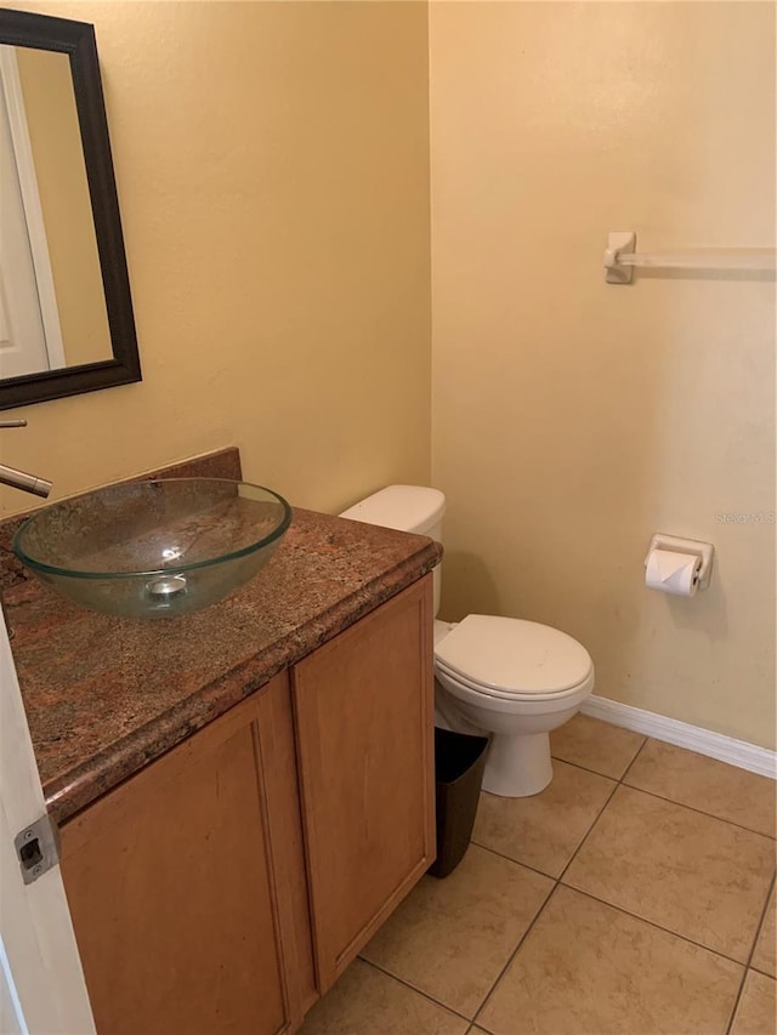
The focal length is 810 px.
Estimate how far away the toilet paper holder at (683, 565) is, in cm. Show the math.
Opposite edges: (644, 560), (711, 572)
True size ~ 18.1 cm
Apparent size = sqrt((711 - 644)**2 + (572 - 560)**2) = 68 px
Depth = focal length * true size / apparent size = 810 * 18.1 / 68 = 215.6 cm
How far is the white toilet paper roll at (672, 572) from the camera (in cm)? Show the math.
Opposite edges: (644, 572), (699, 572)
True size ~ 14.1 cm
Apparent size = 699 - 644 = 55 px
Depth = focal length * true size / apparent size = 810 * 14.1 / 55 = 207.7 cm
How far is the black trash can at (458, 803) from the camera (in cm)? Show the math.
Opposite edges: (451, 731), (445, 877)
True size ~ 34.2 cm
Apparent size = sqrt((451 - 445)**2 + (877 - 731)**2) = 146 px
Depth = focal length * true size / apparent size = 810 * 34.2 / 146 = 189.7 cm
